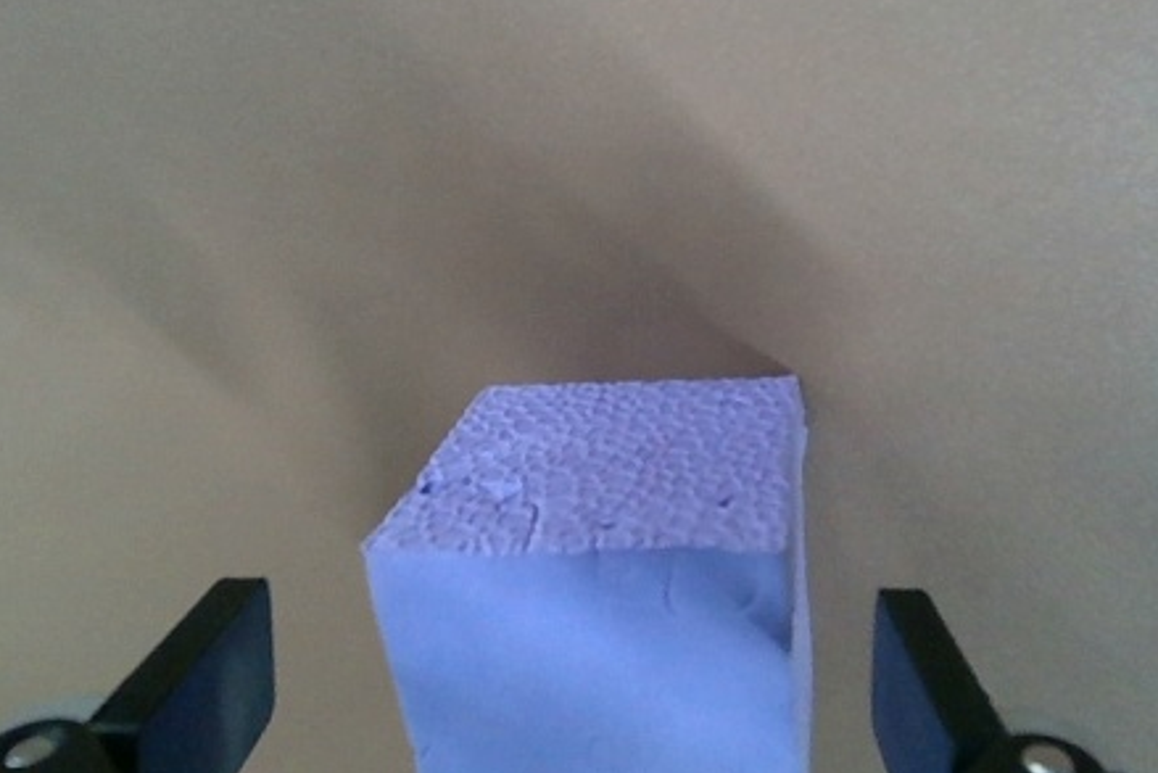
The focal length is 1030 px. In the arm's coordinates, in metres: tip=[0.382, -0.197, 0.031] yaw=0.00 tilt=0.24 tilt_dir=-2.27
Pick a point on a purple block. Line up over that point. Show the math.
Purple block: pixel (586, 571)
Going straight down, the gripper lands at: (574, 638)
Gap right in the picture ≈ 0.009 m
Gap up in the picture ≈ 0.031 m
Picture right, in the arm's axes = (cos(yaw), sin(yaw)) = (cos(0.00), sin(0.00)) = (1.000, 0.000)
Picture up, in the arm's axes = (-sin(yaw), cos(yaw)) = (0.000, 1.000)
Move = gap right × picture right + gap up × picture up = 0.009 × (1.000, 0.000) + 0.031 × (0.000, 1.000) = (0.009, 0.031) m
New position = tip + move = (0.382, -0.197) + (0.009, 0.031) = (0.391, -0.166) m
Distance to move = √(0.009² + 0.031²) = 0.032 m
Lined up before moving (within 0.02 m)? 0.032 ≥ 0.02, so no
